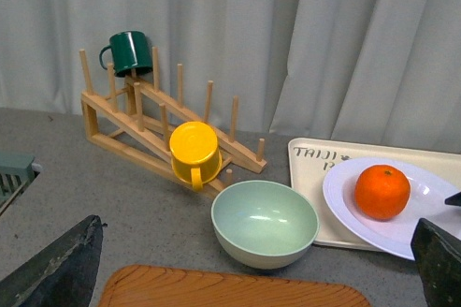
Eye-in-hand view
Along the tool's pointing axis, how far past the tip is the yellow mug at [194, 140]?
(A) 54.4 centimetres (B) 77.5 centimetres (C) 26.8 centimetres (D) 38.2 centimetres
(D)
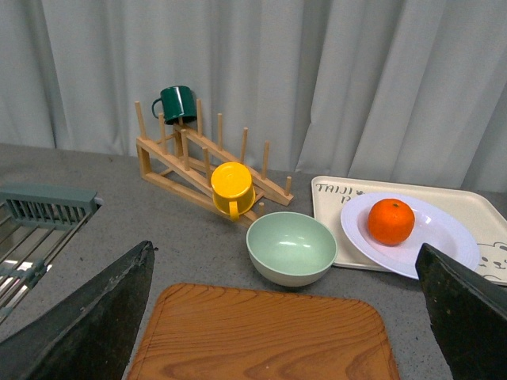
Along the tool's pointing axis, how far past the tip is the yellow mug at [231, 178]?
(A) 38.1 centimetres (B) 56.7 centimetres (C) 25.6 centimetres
(A)
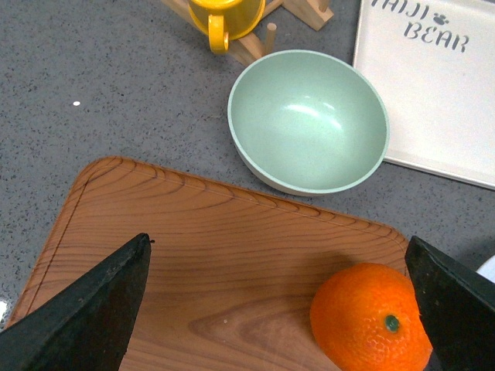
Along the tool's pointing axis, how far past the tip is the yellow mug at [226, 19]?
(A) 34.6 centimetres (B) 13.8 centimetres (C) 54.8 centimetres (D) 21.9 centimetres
(D)
